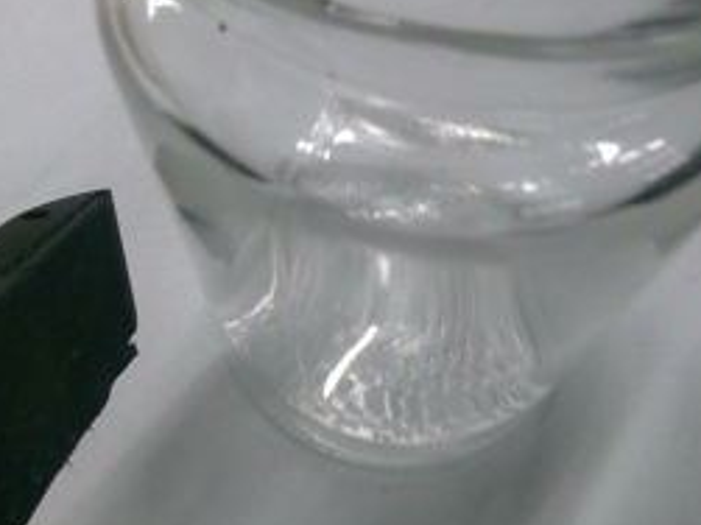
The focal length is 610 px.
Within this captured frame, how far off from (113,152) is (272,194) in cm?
4.5

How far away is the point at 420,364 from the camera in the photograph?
110mm

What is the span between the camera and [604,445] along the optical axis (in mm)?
118

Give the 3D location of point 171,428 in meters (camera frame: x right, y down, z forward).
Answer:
(-0.034, 0.032, 0.120)

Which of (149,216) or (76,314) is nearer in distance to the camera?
(76,314)

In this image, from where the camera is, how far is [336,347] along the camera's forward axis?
0.113m

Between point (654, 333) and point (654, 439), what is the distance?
2.5cm

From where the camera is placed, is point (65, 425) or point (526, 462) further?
point (526, 462)

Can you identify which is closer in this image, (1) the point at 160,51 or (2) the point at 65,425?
(2) the point at 65,425

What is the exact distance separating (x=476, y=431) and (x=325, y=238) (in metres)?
0.051

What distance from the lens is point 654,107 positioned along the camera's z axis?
0.172m

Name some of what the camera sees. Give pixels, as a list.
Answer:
- clear glass jar (434, 202)

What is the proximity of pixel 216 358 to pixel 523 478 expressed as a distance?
0.215 feet

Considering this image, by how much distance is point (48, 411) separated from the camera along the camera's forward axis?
0.233ft

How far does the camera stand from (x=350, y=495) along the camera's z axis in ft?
0.373

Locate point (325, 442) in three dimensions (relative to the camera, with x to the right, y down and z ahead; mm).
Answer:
(-5, 35, 117)

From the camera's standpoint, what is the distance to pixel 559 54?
0.582ft

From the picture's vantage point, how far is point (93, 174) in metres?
0.153
